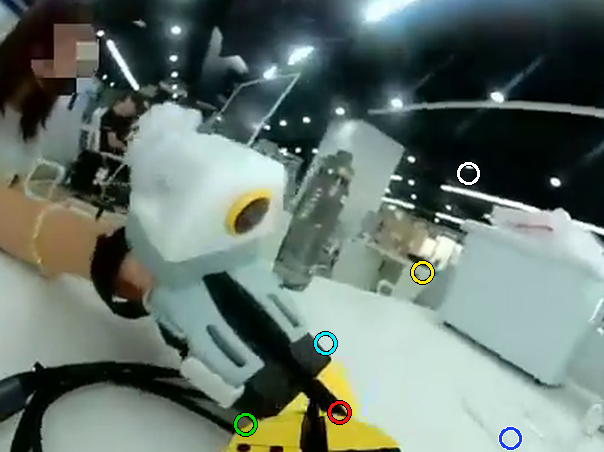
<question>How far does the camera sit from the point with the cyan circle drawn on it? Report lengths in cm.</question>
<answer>approximately 34.5 cm</answer>
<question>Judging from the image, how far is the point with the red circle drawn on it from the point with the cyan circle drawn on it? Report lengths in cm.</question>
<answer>approximately 19.9 cm</answer>
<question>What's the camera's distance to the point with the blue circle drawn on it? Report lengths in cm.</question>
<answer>approximately 22.2 cm</answer>
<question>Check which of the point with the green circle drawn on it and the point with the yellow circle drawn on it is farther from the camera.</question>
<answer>the point with the yellow circle drawn on it</answer>
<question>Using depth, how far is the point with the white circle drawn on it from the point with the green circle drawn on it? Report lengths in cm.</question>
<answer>approximately 564.1 cm</answer>
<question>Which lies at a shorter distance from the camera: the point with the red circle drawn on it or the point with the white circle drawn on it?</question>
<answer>the point with the red circle drawn on it</answer>
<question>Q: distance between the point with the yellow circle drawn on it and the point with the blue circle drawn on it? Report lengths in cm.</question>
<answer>approximately 300.7 cm</answer>
